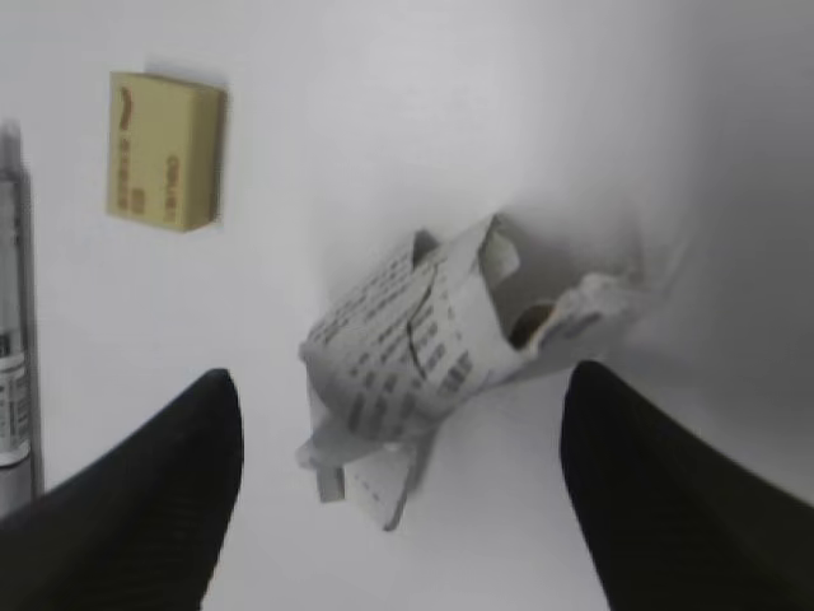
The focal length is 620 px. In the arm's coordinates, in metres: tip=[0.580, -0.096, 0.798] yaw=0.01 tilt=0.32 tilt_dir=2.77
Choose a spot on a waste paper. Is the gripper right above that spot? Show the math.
Waste paper: at (439, 343)
Where the gripper would land: (403, 413)
Gap right in the picture ≈ 0.009 m
Gap up in the picture ≈ 0.020 m
Picture right, in the arm's axes = (cos(yaw), sin(yaw)) = (cos(0.01), sin(0.01)) = (1.000, 0.010)
Picture up, in the arm's axes = (-sin(yaw), cos(yaw)) = (-0.010, 1.000)
Move = gap right * picture right + gap up * picture up = 0.009 * (1.000, 0.010) + 0.020 * (-0.010, 1.000) = (0.009, 0.020) m
New position = tip + move = (0.580, -0.096) + (0.009, 0.020) = (0.589, -0.076) m
Distance to move = sqrt(0.009^2 + 0.020^2) = 0.022 m
Lined up (within 0.02 m)? 0.022 >= 0.02, so no
